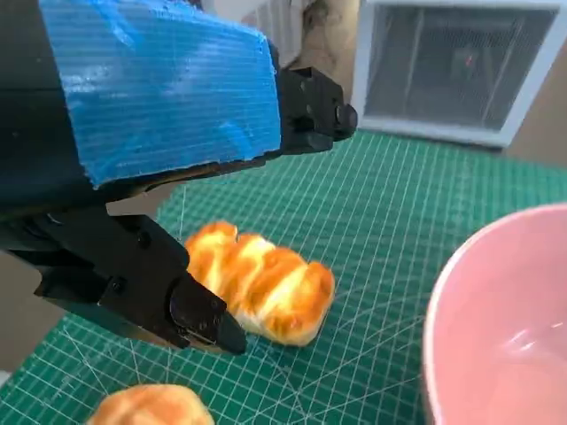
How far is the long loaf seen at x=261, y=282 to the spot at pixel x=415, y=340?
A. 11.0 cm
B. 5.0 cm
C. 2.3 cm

A

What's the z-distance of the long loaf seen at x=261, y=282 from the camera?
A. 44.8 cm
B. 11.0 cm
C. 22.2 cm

C

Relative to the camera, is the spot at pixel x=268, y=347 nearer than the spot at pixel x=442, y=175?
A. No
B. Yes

B

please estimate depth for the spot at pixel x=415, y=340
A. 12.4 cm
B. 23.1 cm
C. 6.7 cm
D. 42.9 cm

B

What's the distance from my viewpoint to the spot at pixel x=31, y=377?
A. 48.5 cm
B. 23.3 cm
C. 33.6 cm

B

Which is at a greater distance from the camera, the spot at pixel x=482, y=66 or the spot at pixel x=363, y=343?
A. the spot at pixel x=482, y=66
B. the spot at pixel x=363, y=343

A

